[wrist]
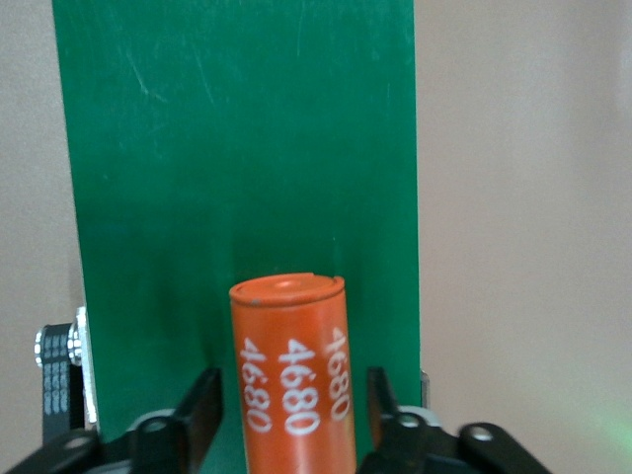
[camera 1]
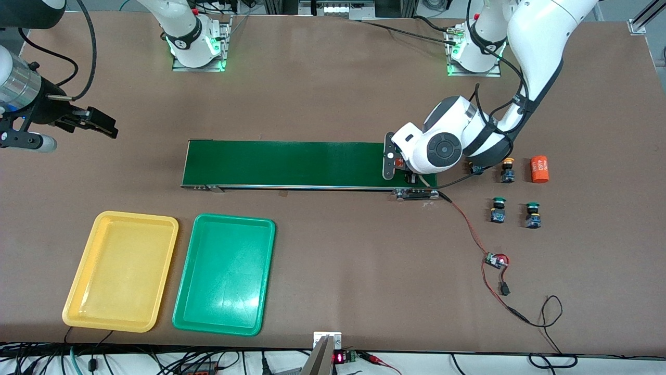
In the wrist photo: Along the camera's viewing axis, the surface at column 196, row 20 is 14.9 cm out.
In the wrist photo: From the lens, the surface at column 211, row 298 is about 16.3 cm away.
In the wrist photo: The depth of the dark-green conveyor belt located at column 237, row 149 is 16.0 cm.
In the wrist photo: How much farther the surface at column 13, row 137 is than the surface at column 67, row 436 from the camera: 9.0 cm.
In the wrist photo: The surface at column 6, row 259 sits 19.7 cm from the camera.
